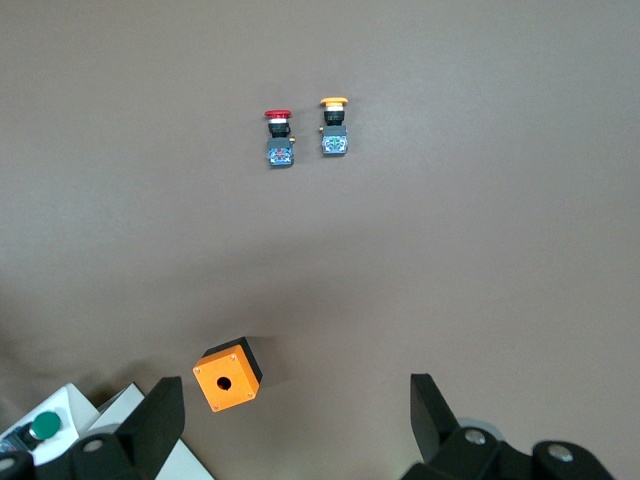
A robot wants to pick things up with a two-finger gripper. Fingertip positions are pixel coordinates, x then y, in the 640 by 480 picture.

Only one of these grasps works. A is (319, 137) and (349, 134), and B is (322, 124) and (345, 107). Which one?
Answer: A

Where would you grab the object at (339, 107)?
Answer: [[316, 127], [352, 127]]

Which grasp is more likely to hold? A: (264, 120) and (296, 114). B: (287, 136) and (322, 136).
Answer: A

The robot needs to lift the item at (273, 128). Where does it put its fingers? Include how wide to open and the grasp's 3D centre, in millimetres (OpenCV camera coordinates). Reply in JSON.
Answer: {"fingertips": [[263, 139], [301, 138]], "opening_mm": 56, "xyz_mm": [-58, -150, 564]}

